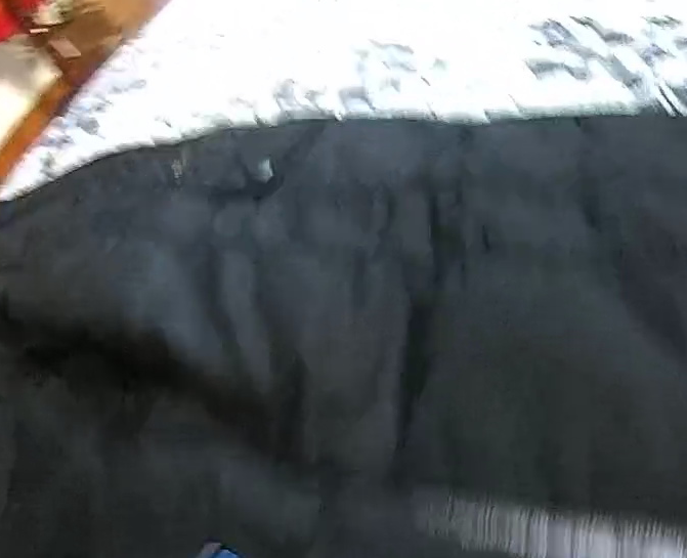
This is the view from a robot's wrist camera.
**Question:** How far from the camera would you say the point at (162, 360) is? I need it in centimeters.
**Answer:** 28.1 cm.

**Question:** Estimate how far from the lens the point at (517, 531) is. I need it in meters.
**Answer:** 0.179 m.

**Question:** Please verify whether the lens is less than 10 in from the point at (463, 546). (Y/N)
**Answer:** Y.

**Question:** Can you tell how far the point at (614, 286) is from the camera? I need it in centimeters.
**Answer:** 21.1 cm.

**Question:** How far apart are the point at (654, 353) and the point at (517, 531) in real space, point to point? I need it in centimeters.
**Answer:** 7.6 cm.

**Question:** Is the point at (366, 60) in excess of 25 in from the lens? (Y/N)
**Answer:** N.

